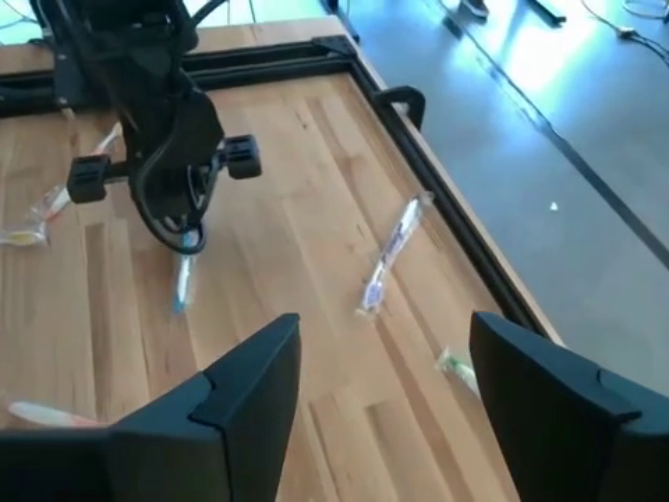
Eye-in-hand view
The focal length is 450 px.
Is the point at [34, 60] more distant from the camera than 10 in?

Yes

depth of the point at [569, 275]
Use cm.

162.3 cm

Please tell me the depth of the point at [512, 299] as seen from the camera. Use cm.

48.3 cm

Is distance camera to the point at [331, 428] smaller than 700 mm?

Yes

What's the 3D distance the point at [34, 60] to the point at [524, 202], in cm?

168.8 cm

